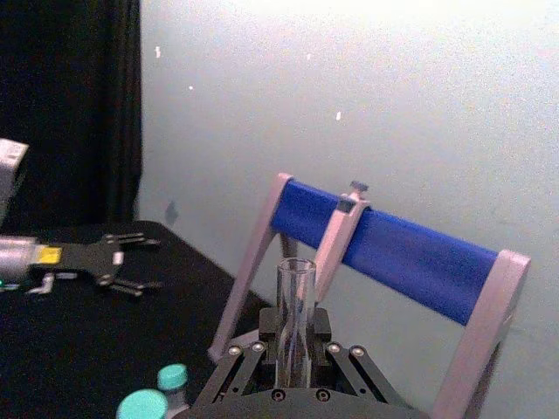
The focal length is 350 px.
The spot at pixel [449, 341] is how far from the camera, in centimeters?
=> About 42.8 centimeters
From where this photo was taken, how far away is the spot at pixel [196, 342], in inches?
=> About 20.6 inches
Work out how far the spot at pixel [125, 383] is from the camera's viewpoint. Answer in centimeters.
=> About 43.2 centimeters
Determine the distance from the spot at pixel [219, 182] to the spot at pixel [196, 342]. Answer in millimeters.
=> About 349 millimeters
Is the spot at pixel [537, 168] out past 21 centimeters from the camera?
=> Yes
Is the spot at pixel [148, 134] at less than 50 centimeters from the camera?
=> No
